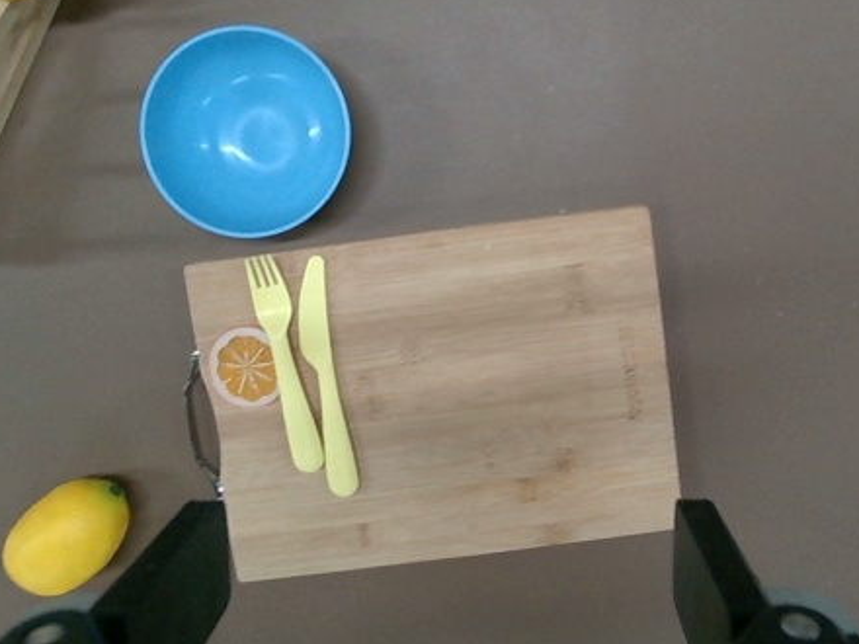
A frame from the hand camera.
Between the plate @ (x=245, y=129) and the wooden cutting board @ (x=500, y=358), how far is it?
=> 23.9 centimeters.
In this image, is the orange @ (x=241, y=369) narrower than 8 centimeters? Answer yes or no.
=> Yes.
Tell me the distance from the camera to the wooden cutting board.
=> 53.6 centimeters.
